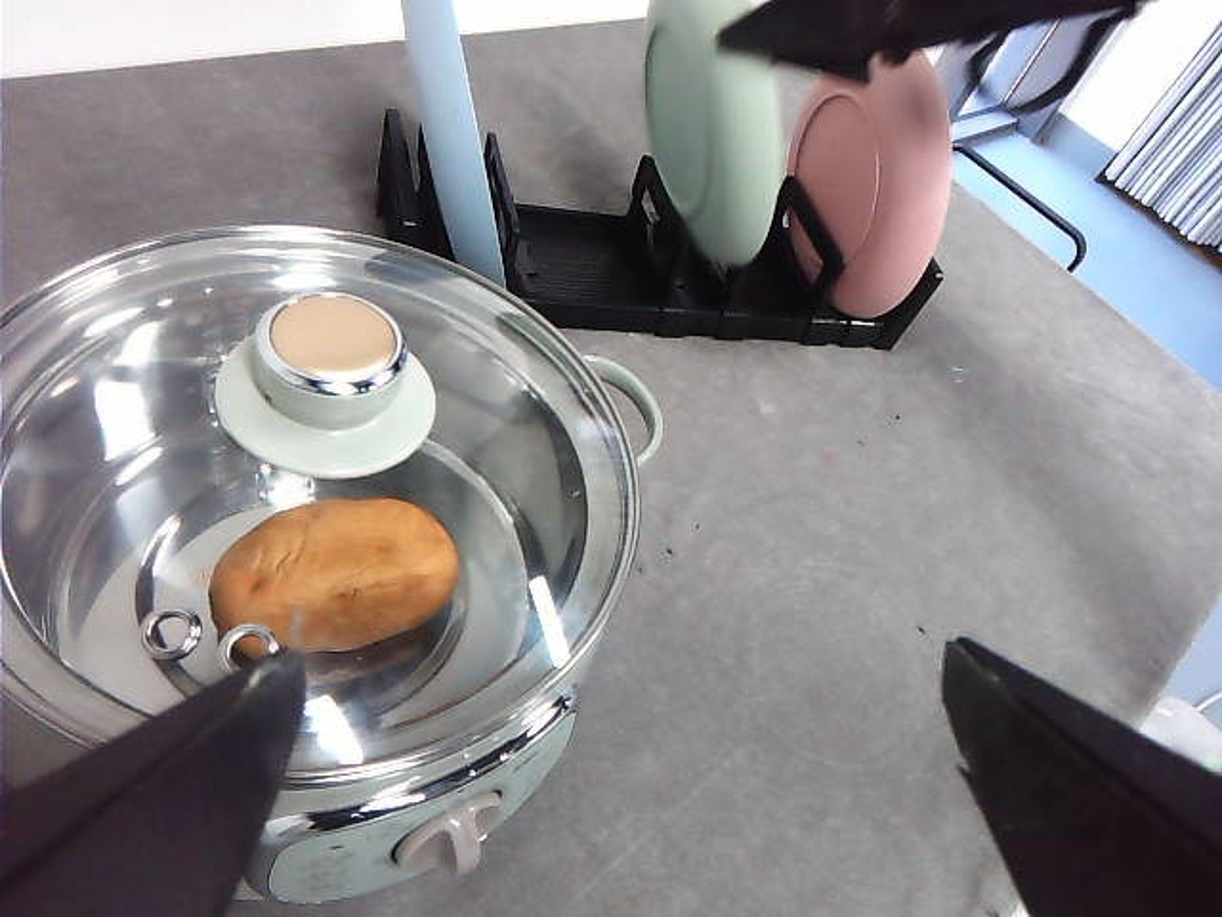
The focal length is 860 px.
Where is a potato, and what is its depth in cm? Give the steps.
Position in the image: (340, 574)
Opposite edges: (334, 499), (334, 650)
Span in the image = 650 − 499 = 151 px
True span ≈ 6.1 cm
Depth = focal length × true span ÷ span in the image = 860 × 6.1 ÷ 151 = 34.7 cm
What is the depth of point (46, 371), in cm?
31.8
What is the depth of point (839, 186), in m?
0.640
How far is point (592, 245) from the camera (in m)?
0.683
